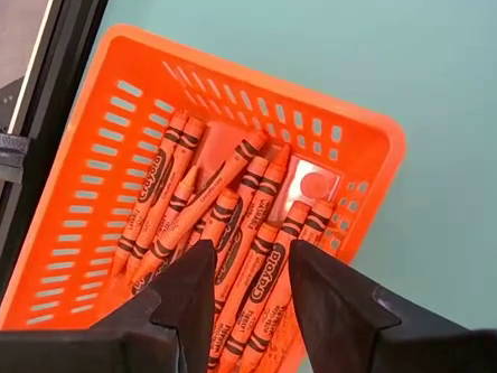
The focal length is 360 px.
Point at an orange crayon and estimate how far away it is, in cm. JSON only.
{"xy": [194, 130], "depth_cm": 16.7}
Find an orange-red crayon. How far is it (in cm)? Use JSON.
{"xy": [251, 145], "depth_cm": 15.1}
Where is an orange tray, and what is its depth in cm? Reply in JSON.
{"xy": [151, 75], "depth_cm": 14.6}
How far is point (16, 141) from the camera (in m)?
0.183
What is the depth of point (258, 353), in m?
0.148
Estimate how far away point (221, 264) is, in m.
0.158
